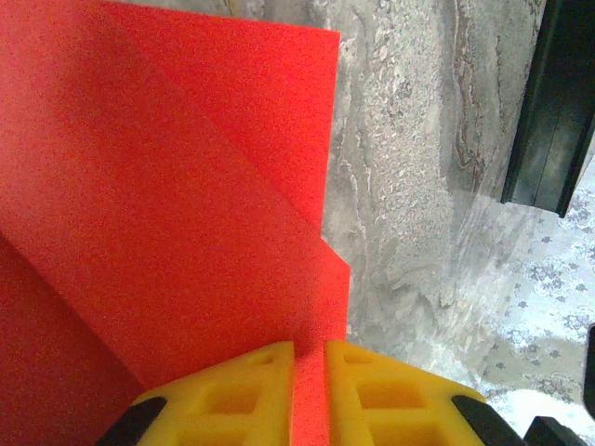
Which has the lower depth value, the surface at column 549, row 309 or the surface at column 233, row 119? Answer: The surface at column 233, row 119
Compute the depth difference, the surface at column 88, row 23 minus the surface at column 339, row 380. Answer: Approx. -22 millimeters
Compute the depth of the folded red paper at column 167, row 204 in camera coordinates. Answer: Approx. 60 millimeters
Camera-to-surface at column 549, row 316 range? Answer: Approx. 575 millimeters
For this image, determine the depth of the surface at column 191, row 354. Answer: Approx. 71 millimeters
